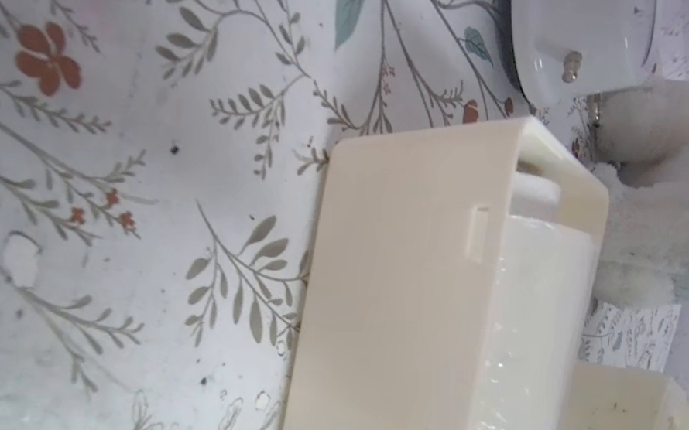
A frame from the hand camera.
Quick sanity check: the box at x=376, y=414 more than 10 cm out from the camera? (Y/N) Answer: Y
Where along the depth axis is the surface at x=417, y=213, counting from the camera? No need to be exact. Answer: About 17 cm
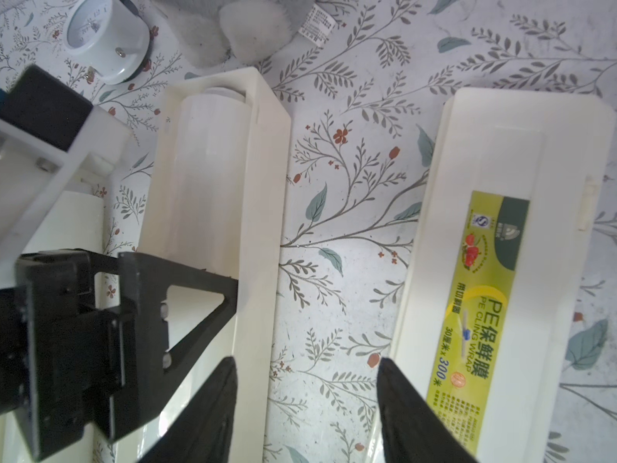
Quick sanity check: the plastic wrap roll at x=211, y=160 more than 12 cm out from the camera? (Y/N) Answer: Y
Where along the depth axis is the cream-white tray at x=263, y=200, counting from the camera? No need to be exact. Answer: About 20 cm
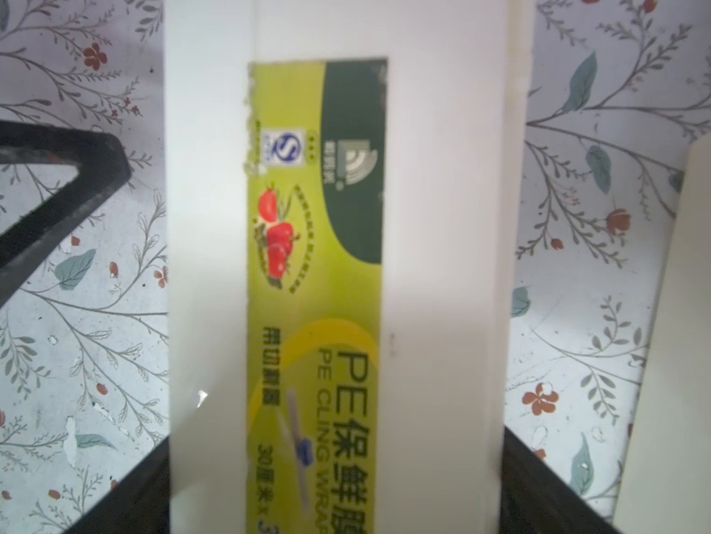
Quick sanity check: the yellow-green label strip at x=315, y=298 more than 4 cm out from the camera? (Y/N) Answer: Y
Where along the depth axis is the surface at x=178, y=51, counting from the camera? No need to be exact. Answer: About 6 cm
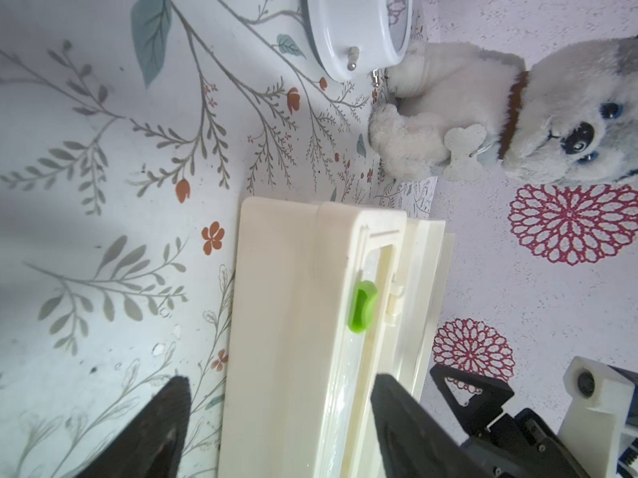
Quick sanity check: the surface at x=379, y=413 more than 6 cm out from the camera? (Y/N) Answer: Y
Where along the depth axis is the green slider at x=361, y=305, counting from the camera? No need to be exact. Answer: About 13 cm
